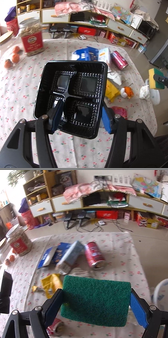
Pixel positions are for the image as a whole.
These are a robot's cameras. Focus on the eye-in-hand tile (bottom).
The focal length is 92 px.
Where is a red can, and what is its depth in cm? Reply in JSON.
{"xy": [95, 255], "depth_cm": 26.1}
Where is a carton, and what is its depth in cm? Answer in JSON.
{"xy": [69, 258], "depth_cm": 26.7}
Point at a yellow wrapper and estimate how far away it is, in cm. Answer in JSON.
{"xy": [52, 284], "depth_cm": 26.0}
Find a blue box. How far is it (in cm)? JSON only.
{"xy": [55, 256], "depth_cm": 30.7}
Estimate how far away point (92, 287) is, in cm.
10.3
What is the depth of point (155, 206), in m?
0.761
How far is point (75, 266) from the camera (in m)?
0.301
